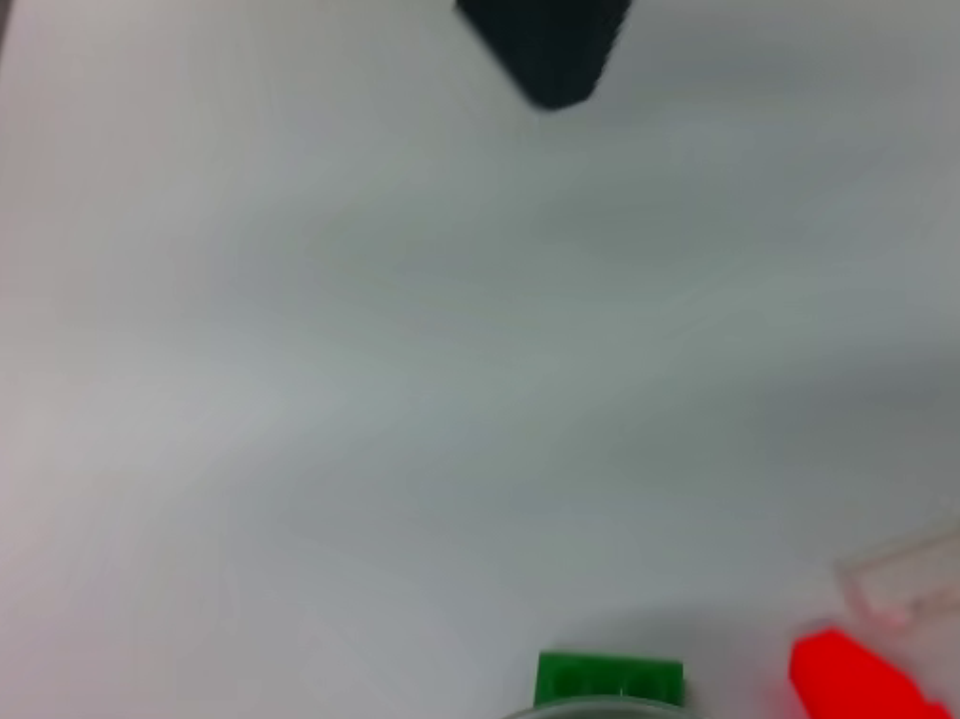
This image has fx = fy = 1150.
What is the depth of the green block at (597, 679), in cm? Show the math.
Actual size ≈ 3.1 cm
Edges: (535, 679), (683, 679)
Size in the image = 683 - 535 = 148 px
Depth = focal length · actual size / size in the image = 1150 · 3.1 / 148 = 24.1 cm
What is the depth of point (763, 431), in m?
0.287
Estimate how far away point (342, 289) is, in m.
0.330
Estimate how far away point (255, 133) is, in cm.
37.4
